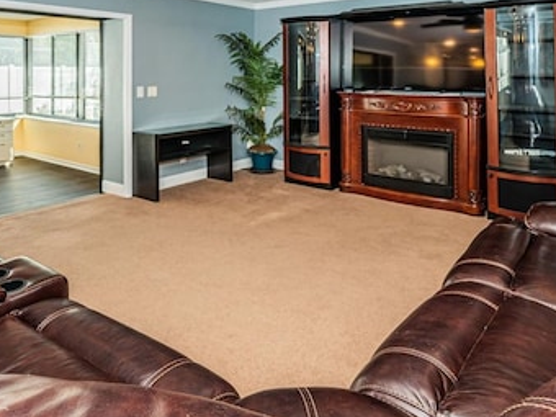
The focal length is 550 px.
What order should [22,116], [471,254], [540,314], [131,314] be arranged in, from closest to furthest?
[540,314] → [471,254] → [131,314] → [22,116]

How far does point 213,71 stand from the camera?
23.8ft

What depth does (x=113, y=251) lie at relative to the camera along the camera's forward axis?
435 cm

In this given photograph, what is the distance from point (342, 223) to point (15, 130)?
6.55 meters

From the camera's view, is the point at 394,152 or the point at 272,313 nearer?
the point at 272,313

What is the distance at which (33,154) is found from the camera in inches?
355

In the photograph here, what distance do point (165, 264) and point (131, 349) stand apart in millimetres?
2518

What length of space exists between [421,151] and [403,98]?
1.98 ft

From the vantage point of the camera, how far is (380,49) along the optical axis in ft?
21.4

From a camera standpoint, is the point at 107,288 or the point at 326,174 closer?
the point at 107,288

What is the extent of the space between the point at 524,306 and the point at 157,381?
1.39 metres

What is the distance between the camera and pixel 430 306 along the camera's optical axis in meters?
2.08

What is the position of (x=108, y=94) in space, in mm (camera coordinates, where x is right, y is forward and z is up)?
(-1985, 6287, 1339)

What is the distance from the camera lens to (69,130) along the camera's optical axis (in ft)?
27.5

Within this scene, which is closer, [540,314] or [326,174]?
[540,314]

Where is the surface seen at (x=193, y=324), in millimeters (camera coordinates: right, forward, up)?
(-487, 3137, -665)

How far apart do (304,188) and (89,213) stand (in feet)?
8.61

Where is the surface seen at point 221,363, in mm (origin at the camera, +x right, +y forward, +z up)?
(-283, 2715, -766)

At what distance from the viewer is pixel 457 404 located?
1.49 meters

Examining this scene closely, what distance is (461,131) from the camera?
583 cm

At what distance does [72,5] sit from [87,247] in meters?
2.63

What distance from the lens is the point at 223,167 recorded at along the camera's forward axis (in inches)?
283

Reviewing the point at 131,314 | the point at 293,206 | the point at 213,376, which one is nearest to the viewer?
the point at 213,376
